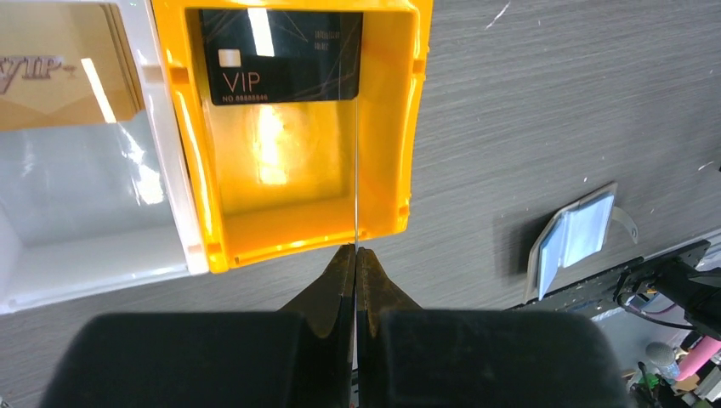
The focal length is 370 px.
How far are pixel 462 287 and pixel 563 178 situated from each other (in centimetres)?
16.8

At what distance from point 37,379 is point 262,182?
246 mm

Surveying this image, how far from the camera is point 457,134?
0.318 metres

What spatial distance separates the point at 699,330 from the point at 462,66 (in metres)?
0.589

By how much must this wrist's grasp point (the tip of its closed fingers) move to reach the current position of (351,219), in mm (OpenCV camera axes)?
(-4, -7, 130)

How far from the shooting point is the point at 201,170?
0.557ft

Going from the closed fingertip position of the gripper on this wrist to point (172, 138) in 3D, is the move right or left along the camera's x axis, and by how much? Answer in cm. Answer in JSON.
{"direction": "left", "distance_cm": 7.9}

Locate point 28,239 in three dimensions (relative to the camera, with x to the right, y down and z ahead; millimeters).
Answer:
(-208, 21, 228)

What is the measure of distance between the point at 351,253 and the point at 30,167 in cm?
20.9

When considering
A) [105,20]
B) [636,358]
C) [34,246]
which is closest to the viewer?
[105,20]

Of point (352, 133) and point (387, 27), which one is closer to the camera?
point (387, 27)

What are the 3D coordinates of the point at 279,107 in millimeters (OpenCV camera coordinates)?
(-54, -65, 246)

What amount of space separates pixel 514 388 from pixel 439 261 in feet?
1.248

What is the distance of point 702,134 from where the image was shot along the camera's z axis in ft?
1.511

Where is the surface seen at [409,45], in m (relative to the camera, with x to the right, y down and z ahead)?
(0.024, -0.079, 0.180)

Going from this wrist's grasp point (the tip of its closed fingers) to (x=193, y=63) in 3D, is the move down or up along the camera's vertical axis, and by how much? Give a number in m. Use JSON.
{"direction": "up", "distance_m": 0.078}

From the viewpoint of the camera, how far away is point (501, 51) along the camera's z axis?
0.291 metres

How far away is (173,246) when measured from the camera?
0.802 ft

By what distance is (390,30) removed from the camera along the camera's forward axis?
0.190 m

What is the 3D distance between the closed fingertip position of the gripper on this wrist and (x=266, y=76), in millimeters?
120

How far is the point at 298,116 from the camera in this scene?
0.255m

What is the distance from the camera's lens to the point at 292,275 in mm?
334

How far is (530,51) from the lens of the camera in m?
0.301

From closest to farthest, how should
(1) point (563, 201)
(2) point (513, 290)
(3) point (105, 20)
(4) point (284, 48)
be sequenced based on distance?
(3) point (105, 20) < (4) point (284, 48) < (1) point (563, 201) < (2) point (513, 290)

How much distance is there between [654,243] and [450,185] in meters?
0.446

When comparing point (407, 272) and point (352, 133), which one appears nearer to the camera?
point (352, 133)
